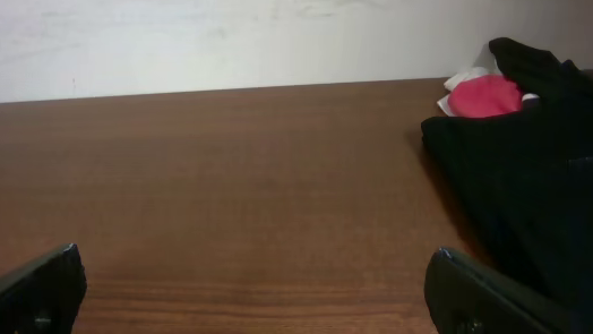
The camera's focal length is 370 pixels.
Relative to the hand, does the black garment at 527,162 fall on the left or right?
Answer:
right
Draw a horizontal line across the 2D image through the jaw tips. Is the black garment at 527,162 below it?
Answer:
no
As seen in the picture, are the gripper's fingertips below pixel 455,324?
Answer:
no
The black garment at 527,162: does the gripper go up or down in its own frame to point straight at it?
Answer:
down
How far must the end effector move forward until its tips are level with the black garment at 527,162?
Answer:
9.9 in
